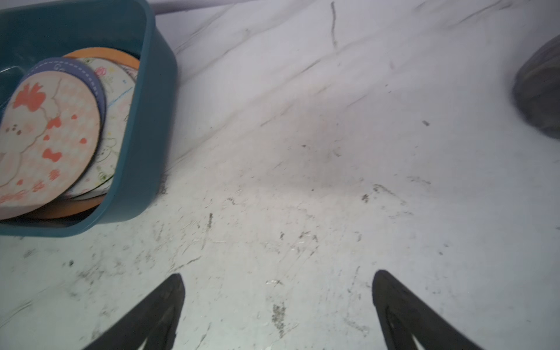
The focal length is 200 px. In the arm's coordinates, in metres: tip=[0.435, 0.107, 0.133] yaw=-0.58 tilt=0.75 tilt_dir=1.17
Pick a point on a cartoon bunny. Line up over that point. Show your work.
Cartoon bunny: at (46, 130)
Where the gripper would land: (295, 255)
Gap right in the image ≈ -0.297 m
Gap up in the image ≈ 0.130 m
Image right, in the arm's axes = (cos(yaw), sin(yaw)) = (cos(-0.58), sin(-0.58)) = (0.836, -0.548)
Image up, in the arm's axes = (-sin(yaw), cos(yaw)) = (0.548, 0.836)
Move = gap right × image right + gap up × image up = -0.297 × (0.836, -0.548) + 0.130 × (0.548, 0.836) = (-0.177, 0.271) m
Goal = tip + move = (0.435, 0.107) + (-0.177, 0.271) = (0.258, 0.378) m
Length of the move = √((-0.177)² + 0.271²) = 0.324 m
Lined up before moving (within 0.02 m)? 0.324 ≥ 0.02, so no
